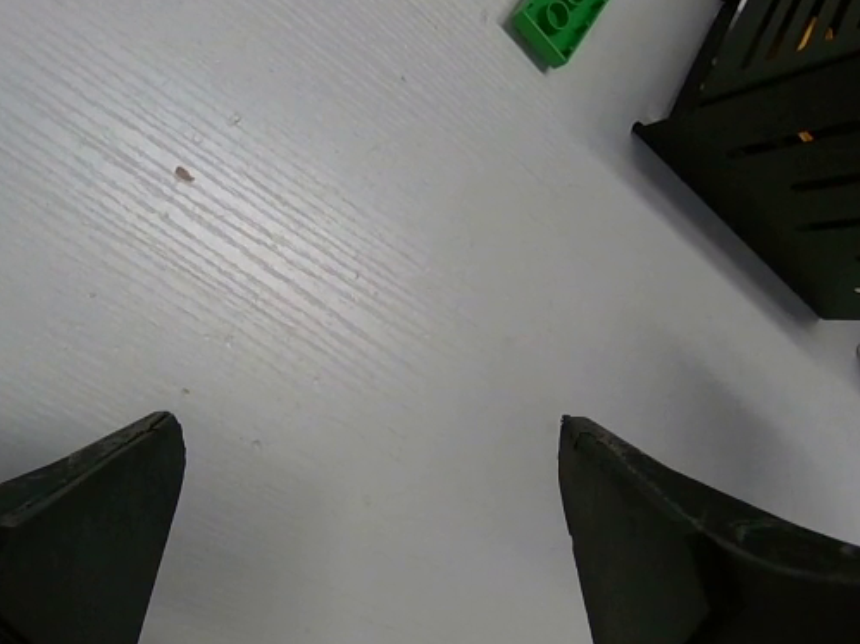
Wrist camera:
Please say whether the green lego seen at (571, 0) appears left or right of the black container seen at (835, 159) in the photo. Left
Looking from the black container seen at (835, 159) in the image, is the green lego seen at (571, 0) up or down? Up
